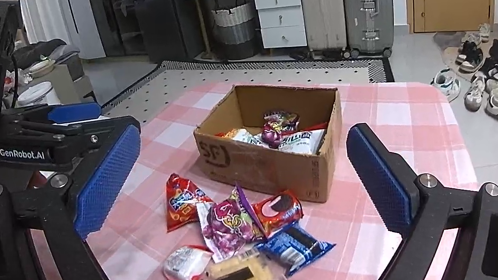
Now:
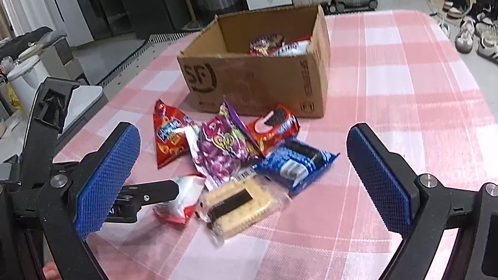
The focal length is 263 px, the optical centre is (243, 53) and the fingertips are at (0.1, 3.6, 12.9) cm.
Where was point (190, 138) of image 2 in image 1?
[200, 211]
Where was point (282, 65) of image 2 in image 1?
[294, 160]
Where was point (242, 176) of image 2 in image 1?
[246, 254]
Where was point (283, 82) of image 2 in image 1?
[293, 173]
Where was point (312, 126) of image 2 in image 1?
[314, 212]
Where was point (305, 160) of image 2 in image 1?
[303, 249]
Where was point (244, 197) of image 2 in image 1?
[246, 274]
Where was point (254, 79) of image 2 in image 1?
[265, 166]
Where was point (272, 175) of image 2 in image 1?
[273, 255]
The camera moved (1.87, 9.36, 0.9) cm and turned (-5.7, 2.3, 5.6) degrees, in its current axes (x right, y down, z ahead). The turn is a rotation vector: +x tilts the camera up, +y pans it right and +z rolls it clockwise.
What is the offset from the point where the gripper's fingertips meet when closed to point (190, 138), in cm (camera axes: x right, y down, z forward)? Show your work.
Match in image 1: (200, 211)
Lens distortion: too large to triangulate
Depth ≈ 36.0 cm
Right of the camera ≈ -7.8 cm
Down from the camera ≈ 12.3 cm
Offset = (right, down, depth) − fingertips = (-7.8, 12.3, 36.0) − (0.1, 3.6, 12.9) = (-7.9, 8.7, 23.1) cm
Between the fingers? no
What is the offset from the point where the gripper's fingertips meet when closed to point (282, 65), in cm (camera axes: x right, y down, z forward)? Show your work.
Match in image 1: (294, 160)
Lens distortion: too large to triangulate
Depth ≈ 34.9 cm
Right of the camera = (x − centre x) × depth ÷ focal length = (282 − 243) × 34.9 ÷ 263 = 5.2 cm
Down from the camera = (y − centre y) × depth ÷ focal length = (65 − 53) × 34.9 ÷ 263 = 1.6 cm
Offset = (right, down, depth) − fingertips = (5.2, 1.6, 34.9) − (0.1, 3.6, 12.9) = (5.1, -2.0, 22.0) cm
Between the fingers? no
